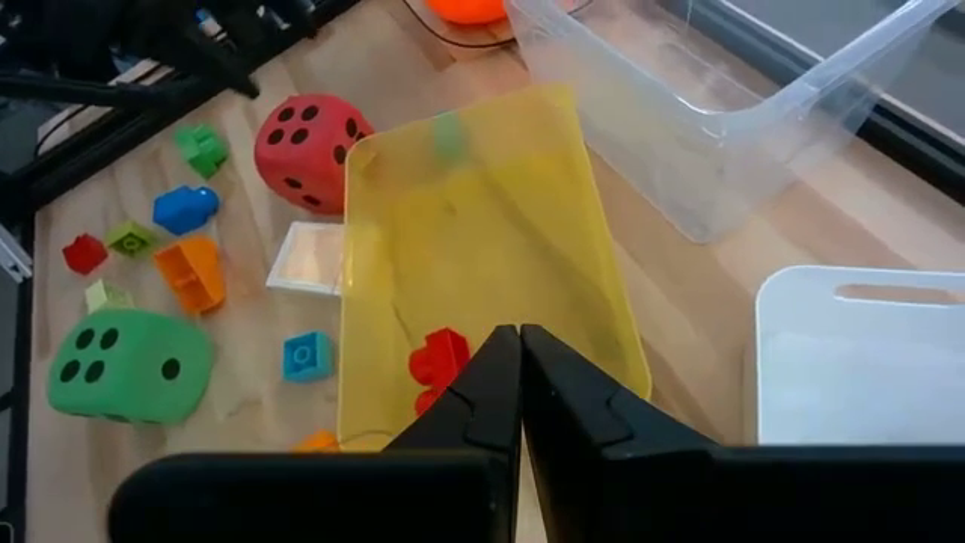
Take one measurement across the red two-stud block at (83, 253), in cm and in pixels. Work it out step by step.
True size ≈ 3.9 cm
Edge pixels: (70, 266), (98, 241)
Apparent size = √((98 - 70)² + (266 - 241)²) = 38 px
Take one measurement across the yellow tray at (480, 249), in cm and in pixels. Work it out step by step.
True size ≈ 20.2 cm
Edge pixels: (345, 288), (610, 238)
Apparent size = √((610 - 345)² + (288 - 238)²) = 270 px
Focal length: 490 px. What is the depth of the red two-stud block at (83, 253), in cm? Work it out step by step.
Depth = focal length × true size / apparent size = 490 × 3.9 / 38 = 50.3 cm
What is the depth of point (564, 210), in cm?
40.6
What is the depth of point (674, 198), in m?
0.343
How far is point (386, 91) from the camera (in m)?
0.540
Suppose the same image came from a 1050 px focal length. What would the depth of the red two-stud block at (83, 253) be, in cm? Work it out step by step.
Depth = focal length × true size / apparent size = 1050 × 3.9 / 38 = 107.8 cm
